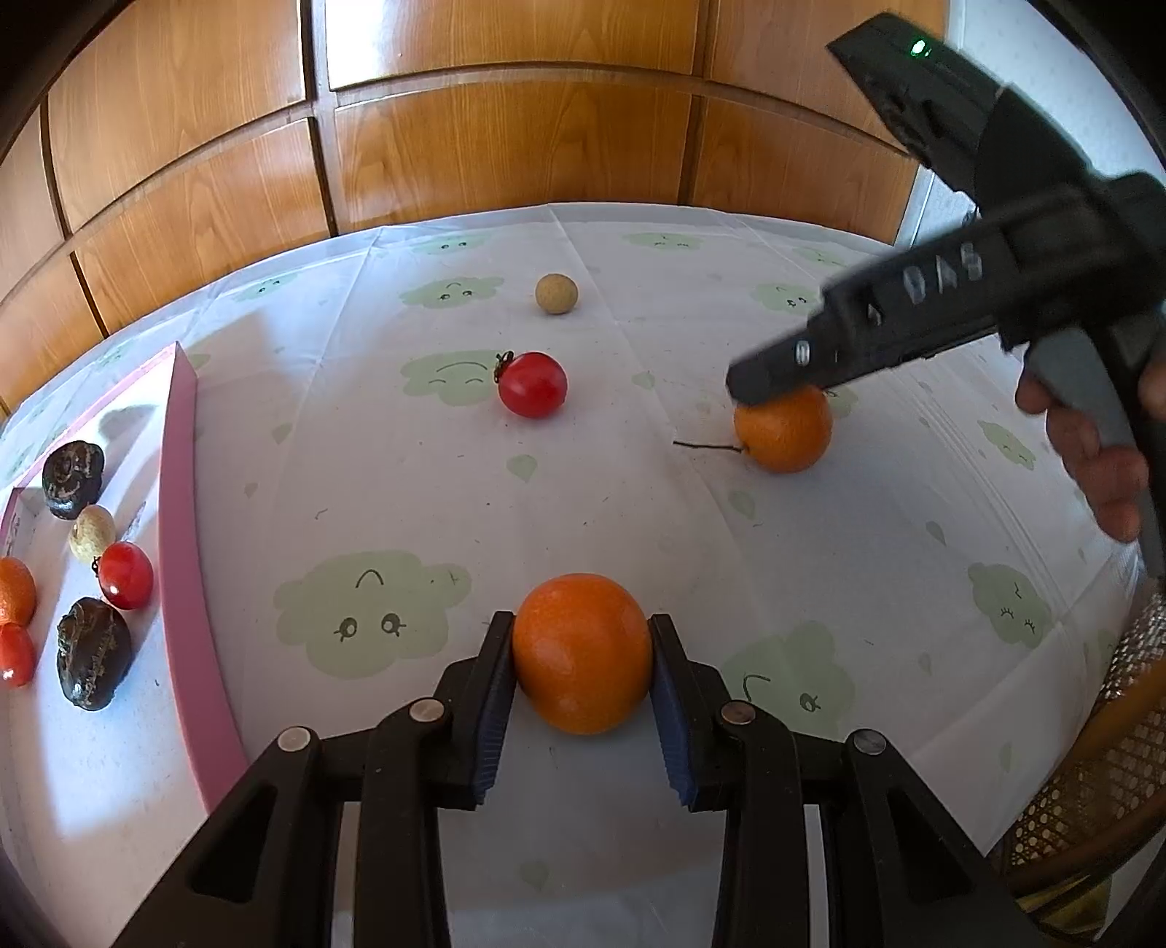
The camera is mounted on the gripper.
Operator: Would the test x < width / 2 evaluate to true for the cloud-print white counter cloth at (x=929, y=587)?
Robot: no
Operator: Suppose you list the objects from nearest to farthest relative to the camera. Is the round orange fruit at (x=581, y=639) listed earlier than the pale round fruit at (x=556, y=291)?
Robot: yes
